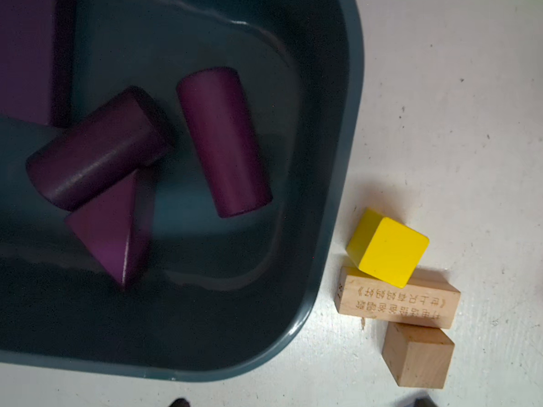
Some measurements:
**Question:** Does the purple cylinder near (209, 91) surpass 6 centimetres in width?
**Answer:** no

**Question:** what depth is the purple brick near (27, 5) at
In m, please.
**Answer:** 0.131 metres, roughly.

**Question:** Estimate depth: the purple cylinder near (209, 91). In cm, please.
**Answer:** I'd say 13.5 centimetres.

